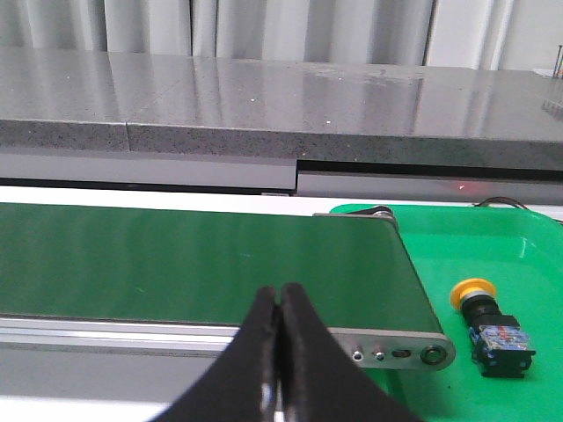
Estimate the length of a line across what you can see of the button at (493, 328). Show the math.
Real size ≈ 3.7 cm
Opposite edges: (470, 340), (514, 318)
Apparent size = √((514 - 470)² + (340 - 318)²) = 49 px
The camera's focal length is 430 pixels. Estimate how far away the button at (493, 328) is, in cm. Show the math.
Depth = focal length · real size / apparent size = 430 · 3.7 / 49 = 32.5 cm
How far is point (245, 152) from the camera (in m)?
0.57
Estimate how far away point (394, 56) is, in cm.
112.0
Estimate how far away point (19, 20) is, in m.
1.08
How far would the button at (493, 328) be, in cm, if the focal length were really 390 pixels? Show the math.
Depth = focal length · real size / apparent size = 390 · 3.7 / 49 = 29.4 cm
